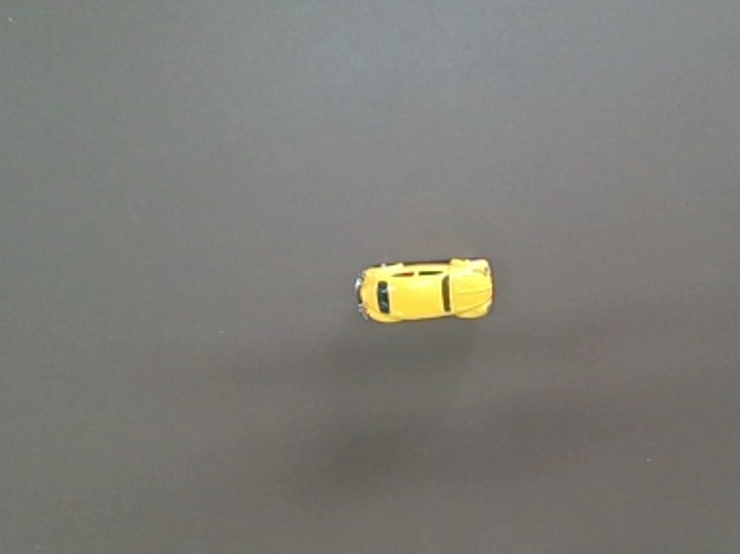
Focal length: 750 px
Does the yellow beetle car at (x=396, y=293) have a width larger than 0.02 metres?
yes
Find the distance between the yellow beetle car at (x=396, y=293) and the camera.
59 centimetres
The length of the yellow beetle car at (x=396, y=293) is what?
11 centimetres
